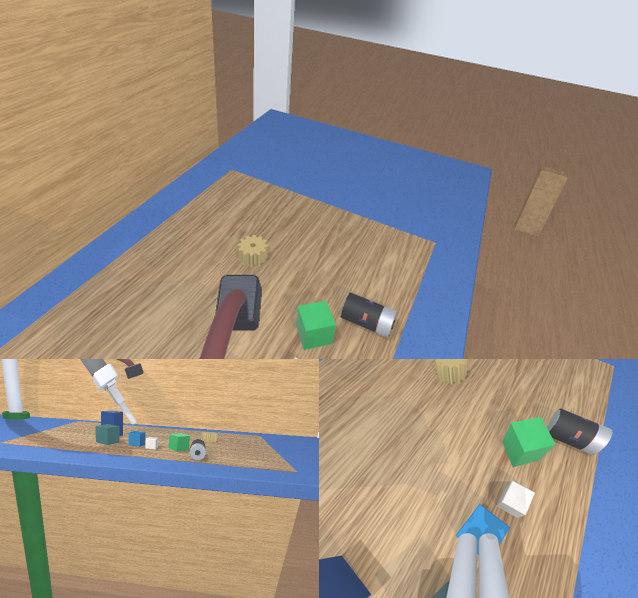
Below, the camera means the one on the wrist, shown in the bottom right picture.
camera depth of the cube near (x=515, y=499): 13.9 centimeters
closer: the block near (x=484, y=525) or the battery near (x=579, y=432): the block
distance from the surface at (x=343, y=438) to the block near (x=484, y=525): 18.1 centimeters
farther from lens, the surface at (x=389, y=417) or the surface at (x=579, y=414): the surface at (x=579, y=414)
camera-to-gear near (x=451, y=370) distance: 19.3 centimeters
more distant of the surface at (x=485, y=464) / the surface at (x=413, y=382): the surface at (x=413, y=382)
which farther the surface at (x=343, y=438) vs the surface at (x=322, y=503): the surface at (x=343, y=438)
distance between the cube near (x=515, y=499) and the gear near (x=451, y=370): 18.1 centimeters
